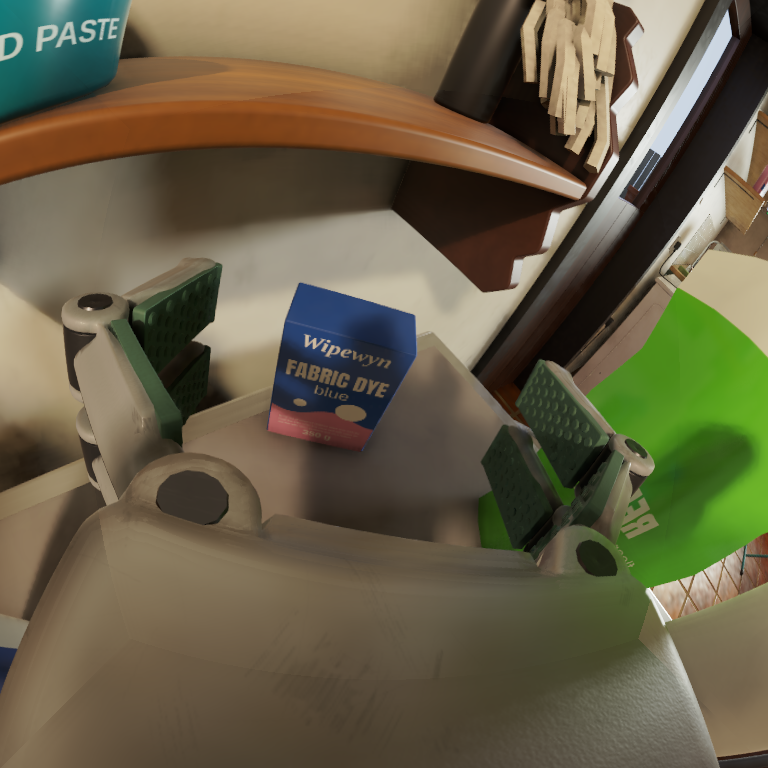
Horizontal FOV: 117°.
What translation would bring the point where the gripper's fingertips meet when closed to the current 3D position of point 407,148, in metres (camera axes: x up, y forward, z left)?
(0.072, -0.026, -0.013)

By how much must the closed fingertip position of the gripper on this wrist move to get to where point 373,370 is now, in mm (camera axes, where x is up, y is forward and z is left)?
(6, 104, 1)

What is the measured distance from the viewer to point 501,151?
0.417 ft

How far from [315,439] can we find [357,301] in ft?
0.39

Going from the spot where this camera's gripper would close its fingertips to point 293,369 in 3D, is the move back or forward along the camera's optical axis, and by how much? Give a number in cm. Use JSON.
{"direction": "forward", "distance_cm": 10.6}

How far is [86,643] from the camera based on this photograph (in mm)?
18

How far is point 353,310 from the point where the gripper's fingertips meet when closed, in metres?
0.11

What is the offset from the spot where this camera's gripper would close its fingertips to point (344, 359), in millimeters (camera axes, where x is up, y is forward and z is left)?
(12, 97, 19)

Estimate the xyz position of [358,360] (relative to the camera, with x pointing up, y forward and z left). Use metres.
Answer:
(0.014, 0.226, 0.015)

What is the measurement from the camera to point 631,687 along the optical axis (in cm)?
2.6

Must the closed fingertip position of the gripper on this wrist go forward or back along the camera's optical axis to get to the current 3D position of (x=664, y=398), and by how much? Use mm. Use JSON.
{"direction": "forward", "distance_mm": 32}

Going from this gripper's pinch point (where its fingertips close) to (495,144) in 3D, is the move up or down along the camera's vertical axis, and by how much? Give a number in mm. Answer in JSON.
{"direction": "up", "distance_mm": 99}

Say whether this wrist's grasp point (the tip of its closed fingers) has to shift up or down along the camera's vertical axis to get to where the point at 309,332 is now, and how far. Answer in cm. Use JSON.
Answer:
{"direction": "up", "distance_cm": 2.7}

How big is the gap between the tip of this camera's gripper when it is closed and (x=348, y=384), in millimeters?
116

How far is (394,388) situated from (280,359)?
2.97 inches

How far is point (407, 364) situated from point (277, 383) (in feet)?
0.29

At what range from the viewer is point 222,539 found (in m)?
0.03

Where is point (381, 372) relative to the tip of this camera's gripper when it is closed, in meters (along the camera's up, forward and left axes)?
(0.004, 0.105, -0.004)

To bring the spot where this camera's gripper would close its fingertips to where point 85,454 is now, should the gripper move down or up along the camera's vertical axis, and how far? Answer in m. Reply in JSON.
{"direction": "down", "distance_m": 0.021}

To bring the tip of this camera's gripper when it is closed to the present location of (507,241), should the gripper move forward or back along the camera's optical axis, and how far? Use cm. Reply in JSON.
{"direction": "forward", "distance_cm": 11.3}
